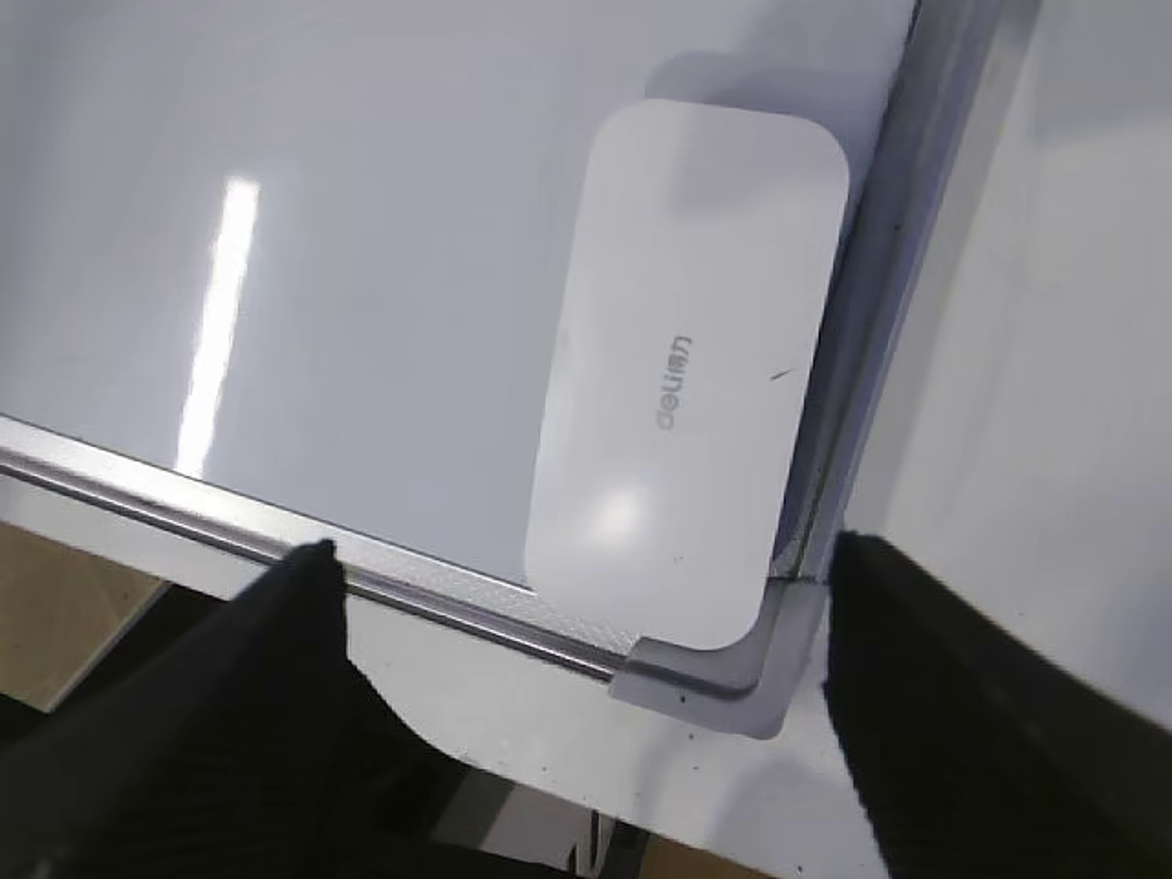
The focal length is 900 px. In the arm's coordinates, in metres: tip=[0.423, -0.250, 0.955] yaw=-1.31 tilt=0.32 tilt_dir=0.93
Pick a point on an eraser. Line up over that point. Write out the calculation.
Eraser: pixel (687, 376)
Going straight down, the gripper lands at: (659, 436)
Gap right in the image ~ 0.007 m
Gap up in the image ~ 0.016 m
Image right, in the arm's axes = (cos(yaw), sin(yaw)) = (cos(-1.31), sin(-1.31)) = (0.258, -0.966)
Image up, in the arm's axes = (-sin(yaw), cos(yaw)) = (0.966, 0.258)
Move = gap right * image right + gap up * image up = 0.007 * (0.258, -0.966) + 0.016 * (0.966, 0.258) = (0.017, -0.003) m
Target = tip + move = (0.423, -0.250) + (0.017, -0.003) = (0.440, -0.253) m
Distance to move = sqrt(0.017**2 + (-0.003)**2) = 0.017 m
Already lined up (within 0.02 m)? 0.017 < 0.02, so yes
